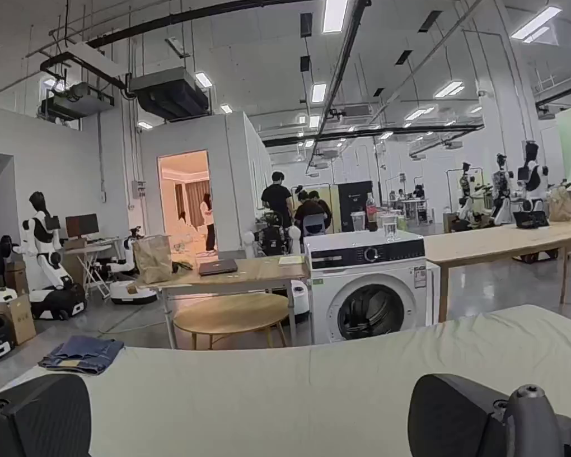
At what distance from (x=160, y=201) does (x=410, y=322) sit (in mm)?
5843

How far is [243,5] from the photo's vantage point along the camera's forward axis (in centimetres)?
338.2

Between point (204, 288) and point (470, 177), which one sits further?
point (470, 177)

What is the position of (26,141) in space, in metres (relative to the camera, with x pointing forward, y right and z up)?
(3.797, -4.079, 1.400)

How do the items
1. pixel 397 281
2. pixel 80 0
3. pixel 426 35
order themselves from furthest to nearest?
pixel 426 35, pixel 80 0, pixel 397 281

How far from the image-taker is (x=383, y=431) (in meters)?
0.58

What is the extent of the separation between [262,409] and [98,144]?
6.34 meters

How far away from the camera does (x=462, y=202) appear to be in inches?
235.86

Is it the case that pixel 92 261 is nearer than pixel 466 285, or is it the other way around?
pixel 466 285

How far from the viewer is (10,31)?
371.8 cm

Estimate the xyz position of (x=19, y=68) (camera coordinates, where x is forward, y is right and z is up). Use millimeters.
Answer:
(4430, -5358, 3373)

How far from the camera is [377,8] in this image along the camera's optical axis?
5.77m

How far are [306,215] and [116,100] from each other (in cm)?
440.6

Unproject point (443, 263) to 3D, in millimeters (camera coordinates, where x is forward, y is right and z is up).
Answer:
(1428, 767, -167)

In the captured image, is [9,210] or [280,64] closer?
[9,210]

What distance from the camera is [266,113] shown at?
8.56 m

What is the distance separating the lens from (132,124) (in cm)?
587.1

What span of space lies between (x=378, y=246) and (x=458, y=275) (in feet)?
9.40

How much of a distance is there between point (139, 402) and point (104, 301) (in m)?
3.68

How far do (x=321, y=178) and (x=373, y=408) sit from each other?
7.62m

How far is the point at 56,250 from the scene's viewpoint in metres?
3.17

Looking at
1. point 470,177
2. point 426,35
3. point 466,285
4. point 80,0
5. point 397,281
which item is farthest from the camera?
point 426,35

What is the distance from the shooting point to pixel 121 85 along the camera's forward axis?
488.0 centimetres
